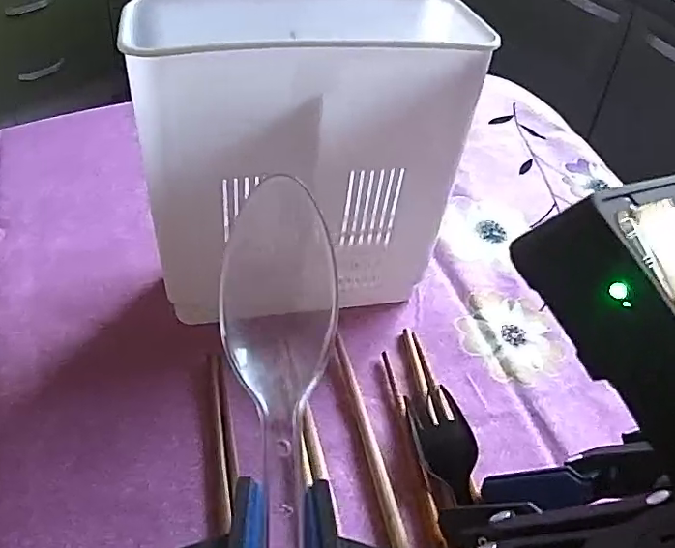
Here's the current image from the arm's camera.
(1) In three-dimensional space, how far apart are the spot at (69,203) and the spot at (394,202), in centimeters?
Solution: 22.2 cm.
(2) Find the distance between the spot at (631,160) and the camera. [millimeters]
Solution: 875 mm.
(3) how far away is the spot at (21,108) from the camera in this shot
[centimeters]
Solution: 160.6 cm.
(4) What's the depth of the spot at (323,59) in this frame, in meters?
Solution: 0.203 m.
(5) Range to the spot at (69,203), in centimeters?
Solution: 36.2 cm.
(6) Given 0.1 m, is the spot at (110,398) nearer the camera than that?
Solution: Nope.
